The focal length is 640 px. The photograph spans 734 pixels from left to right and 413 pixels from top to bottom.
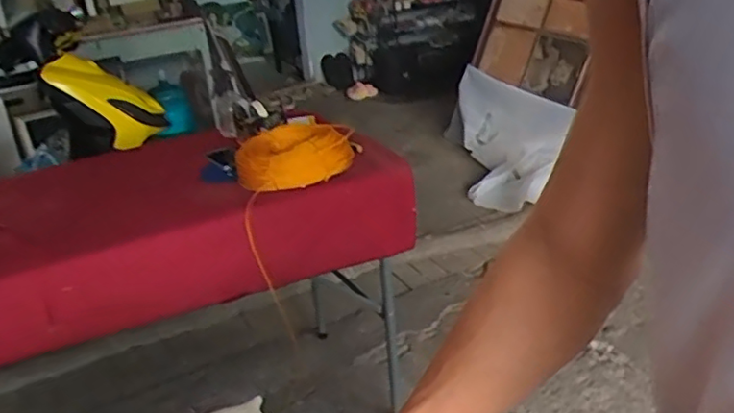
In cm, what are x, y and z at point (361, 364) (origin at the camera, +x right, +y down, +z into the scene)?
(-1.7, 50.0, 201.1)

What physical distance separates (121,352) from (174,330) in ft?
0.601

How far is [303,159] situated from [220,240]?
0.776 ft

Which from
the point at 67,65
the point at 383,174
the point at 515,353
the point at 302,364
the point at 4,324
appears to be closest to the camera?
the point at 515,353

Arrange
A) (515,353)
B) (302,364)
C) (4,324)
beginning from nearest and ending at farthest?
(515,353) → (4,324) → (302,364)

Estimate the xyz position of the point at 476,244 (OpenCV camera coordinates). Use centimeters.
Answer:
(44.7, 15.6, 260.5)

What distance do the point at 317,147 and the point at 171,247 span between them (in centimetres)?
35.1

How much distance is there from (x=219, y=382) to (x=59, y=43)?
159.7 cm

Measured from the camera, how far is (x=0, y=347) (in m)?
1.086

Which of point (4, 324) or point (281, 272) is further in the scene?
point (281, 272)

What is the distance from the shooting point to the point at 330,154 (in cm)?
130.6

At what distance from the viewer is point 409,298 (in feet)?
7.971

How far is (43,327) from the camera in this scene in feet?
3.645

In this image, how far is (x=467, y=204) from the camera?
2869mm

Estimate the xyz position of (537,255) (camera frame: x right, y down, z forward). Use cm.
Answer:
(10.5, 3.1, 39.3)

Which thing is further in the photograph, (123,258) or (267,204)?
(267,204)

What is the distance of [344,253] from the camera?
52.72 inches

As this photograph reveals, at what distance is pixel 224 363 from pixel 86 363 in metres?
0.532

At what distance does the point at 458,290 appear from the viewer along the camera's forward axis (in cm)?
243.7

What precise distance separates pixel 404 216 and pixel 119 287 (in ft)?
2.008

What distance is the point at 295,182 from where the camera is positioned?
1.297 metres

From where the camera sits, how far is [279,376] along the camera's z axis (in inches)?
77.24
